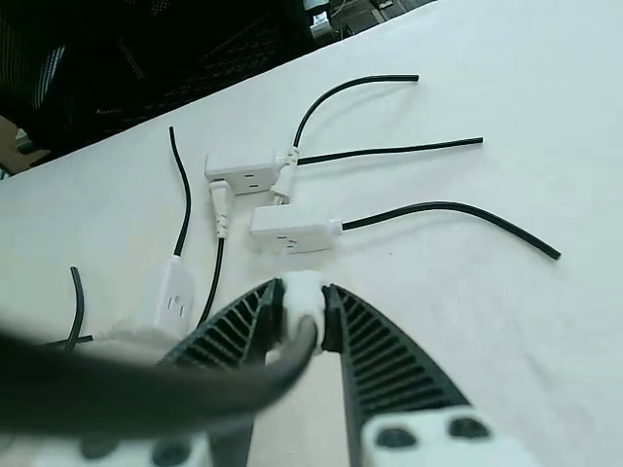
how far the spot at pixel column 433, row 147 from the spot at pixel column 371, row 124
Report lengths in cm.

5.4

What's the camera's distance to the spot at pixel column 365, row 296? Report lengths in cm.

25.5

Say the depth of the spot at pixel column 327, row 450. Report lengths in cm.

21.9

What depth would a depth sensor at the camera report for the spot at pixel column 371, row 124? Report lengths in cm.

32.4

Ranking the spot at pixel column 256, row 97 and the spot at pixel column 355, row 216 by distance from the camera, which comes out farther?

spot at pixel column 256, row 97

